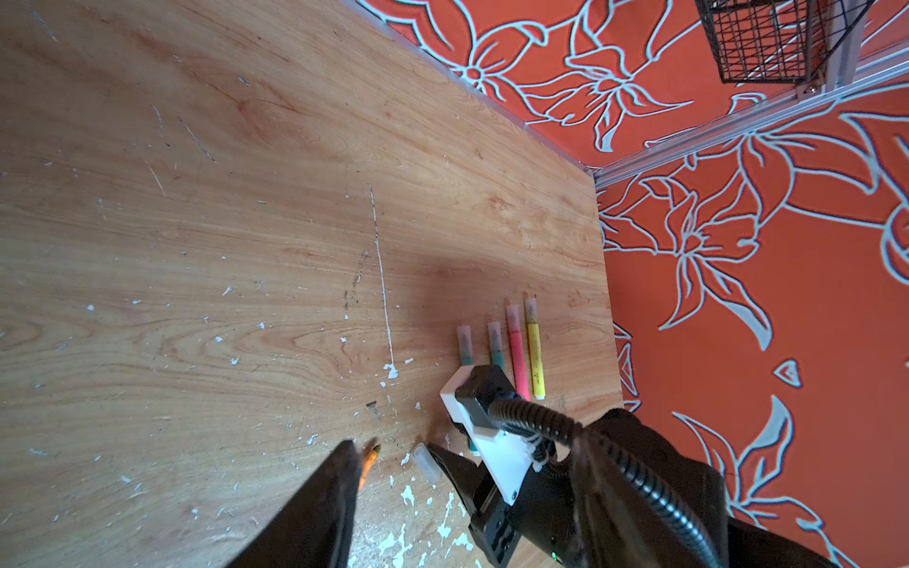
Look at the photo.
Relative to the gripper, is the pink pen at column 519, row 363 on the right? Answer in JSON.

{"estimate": true}

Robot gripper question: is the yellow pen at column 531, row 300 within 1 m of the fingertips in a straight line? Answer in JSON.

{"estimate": true}

